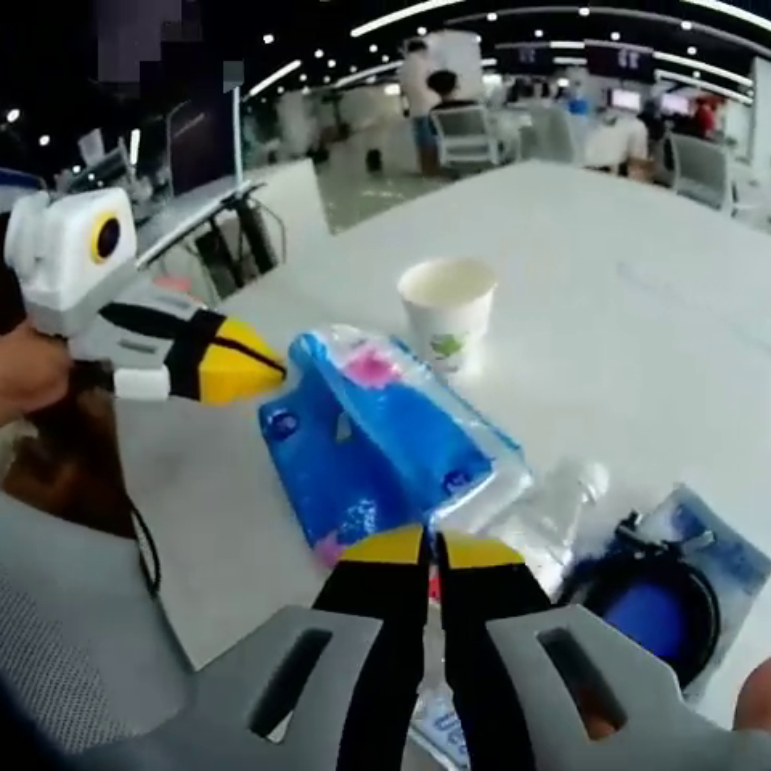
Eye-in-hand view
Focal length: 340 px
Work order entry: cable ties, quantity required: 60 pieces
Operator: For the white paper cup seen at (447, 312) and the object seen at (381, 442), whose distance to the camera is larger? Answer in a sentence.
Robot: Checking the white paper cup seen at (447, 312) against the object seen at (381, 442), the farther from the camera turns out to be the white paper cup.
Operator: Can you measure the white paper cup seen at (447, 312) to the object seen at (381, 442)? Roughly is fine. Answer in a sentence.
Robot: Taking depth into account, the white paper cup seen at (447, 312) and the object seen at (381, 442) are 11 cm apart.
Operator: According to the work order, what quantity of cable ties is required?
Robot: 60 pieces
Operator: Judging by the image, how wide do you think the white paper cup seen at (447, 312) is? Roughly is fine. Answer in a sentence.
Robot: The estimated width of the white paper cup seen at (447, 312) is 6 cm.
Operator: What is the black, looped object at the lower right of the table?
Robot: A coiled cable
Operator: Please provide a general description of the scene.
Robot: Two grippers with yellow tips are working at a white table in a large indoor space. A cup, a blue plastic package and a coiled black cable are among the items on the table. People, chairs and lit screens are visible in the background beneath strips of ceiling lighting.
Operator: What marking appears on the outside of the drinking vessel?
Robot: It bears a green, leaf-like design.
